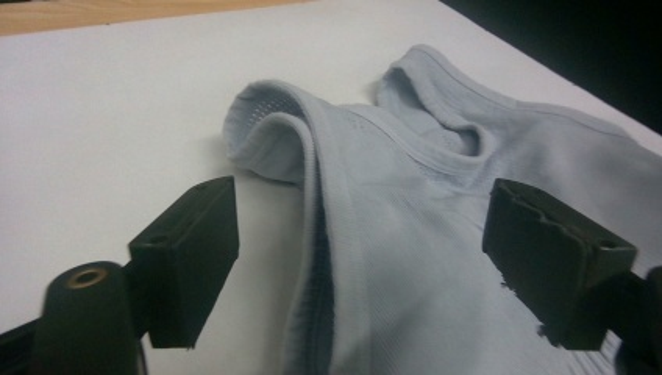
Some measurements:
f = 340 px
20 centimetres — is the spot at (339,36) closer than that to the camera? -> No
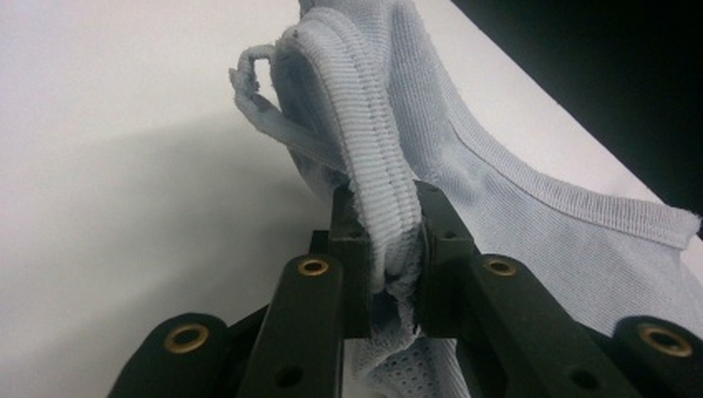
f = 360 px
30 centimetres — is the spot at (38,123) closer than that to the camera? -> Yes
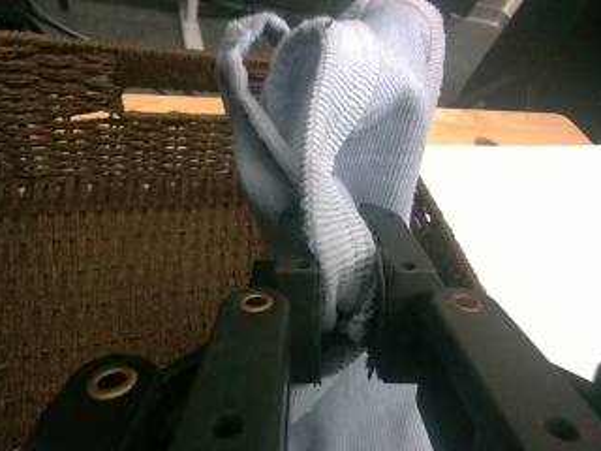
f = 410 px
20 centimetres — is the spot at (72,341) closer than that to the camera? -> No
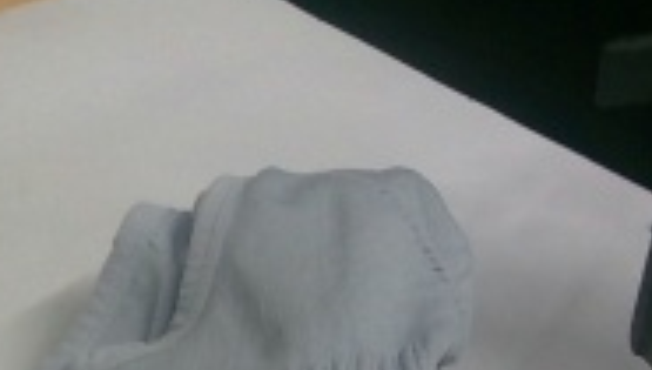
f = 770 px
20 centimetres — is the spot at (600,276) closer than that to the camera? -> No
